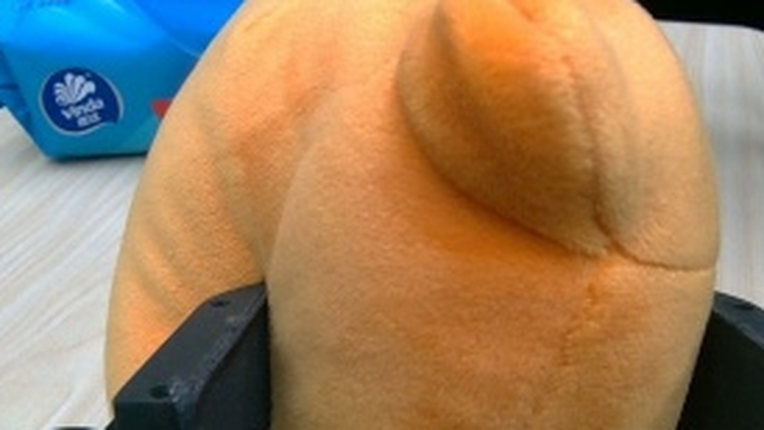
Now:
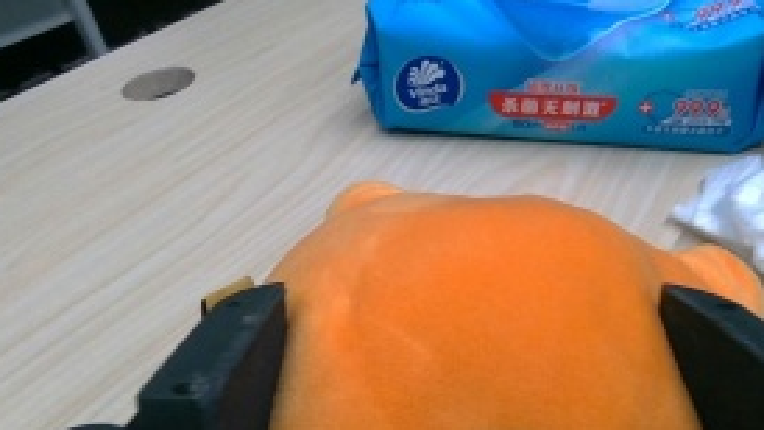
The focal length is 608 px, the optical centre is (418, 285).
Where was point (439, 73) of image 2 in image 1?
[88, 87]
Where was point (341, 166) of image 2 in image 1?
out of view
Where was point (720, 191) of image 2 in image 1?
hidden
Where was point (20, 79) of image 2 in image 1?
out of view
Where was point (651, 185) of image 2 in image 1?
hidden
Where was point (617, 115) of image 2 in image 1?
hidden
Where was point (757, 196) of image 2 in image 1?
hidden
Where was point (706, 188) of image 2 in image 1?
hidden
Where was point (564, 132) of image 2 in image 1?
hidden
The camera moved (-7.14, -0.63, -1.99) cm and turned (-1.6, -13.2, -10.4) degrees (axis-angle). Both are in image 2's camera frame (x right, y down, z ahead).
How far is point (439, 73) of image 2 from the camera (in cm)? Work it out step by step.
In image 1: (88, 87)
Lens distortion: small
With the camera's turn undone = (88, 87) rotated by (1.6, 13.2, 10.4) degrees = (287, 45)
Shift in x = 287 - 439 = -152 px
Pixels from centre = 287 - 418 = -131 px
Depth = (focal length × move right - pixels from centre × move ahead) / shift = (608 × (-7.14) - (-131) × (-1.99)) / (-152) = (-4341.12 - 260.69) / (-152) = -4601.81 / (-152) = 30.3 cm
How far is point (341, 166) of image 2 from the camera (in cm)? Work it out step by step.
In image 1: out of view, so can't triangulate
Estimated depth ≈ 31.7 cm
